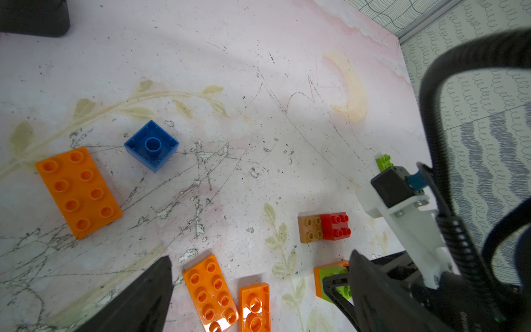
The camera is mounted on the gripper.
Question: Working left-to-right across the frame, which of the orange brick at (72, 179) and the blue square gets handled last, the orange brick at (72, 179) or the blue square?
Answer: The blue square

Question: Which of the orange brick at (72, 179) or the blue square does not have the other one to its right, from the camera's view?
Answer: The blue square

